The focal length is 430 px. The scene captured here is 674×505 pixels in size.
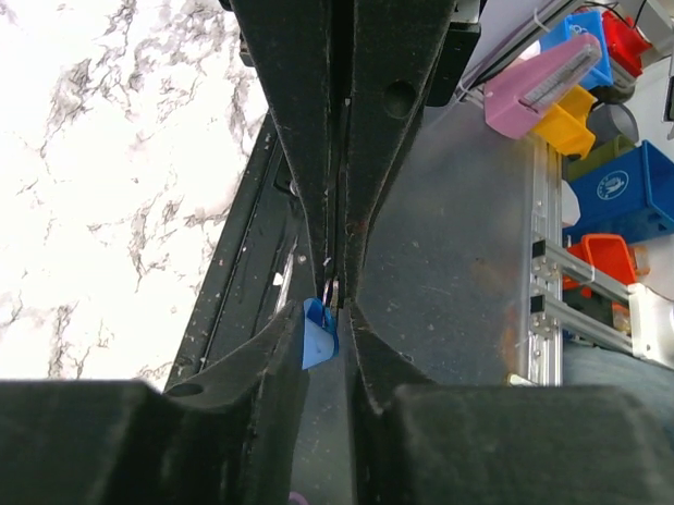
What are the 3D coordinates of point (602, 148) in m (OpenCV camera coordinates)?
(1.495, -0.585, 2.366)

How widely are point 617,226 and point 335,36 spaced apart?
2418 mm

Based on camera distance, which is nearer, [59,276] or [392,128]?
[392,128]

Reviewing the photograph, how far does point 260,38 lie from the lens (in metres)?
0.09

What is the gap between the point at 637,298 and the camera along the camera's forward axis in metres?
0.84

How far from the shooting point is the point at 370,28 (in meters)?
0.09

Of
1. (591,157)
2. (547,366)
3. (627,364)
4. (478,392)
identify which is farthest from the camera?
(591,157)

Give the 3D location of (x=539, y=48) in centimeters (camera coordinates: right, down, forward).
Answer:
(41.3, -41.6, 86.1)

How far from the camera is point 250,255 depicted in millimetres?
521

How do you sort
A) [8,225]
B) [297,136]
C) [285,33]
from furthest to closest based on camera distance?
[8,225]
[297,136]
[285,33]

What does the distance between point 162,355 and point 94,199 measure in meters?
0.18

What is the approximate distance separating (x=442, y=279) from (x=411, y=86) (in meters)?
0.59

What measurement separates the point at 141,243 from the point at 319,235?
39.0cm

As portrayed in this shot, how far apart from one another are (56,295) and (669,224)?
7.997 feet

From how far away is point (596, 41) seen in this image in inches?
27.44

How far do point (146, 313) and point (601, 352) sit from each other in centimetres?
80.1

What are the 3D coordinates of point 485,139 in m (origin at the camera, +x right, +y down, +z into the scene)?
(0.284, -0.216, 0.814)

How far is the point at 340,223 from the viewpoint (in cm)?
12.9

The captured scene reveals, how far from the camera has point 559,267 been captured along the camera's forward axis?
795 millimetres

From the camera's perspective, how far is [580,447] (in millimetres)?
31

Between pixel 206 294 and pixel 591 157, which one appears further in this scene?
pixel 591 157

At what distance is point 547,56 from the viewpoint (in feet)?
2.45

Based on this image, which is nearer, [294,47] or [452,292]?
[294,47]
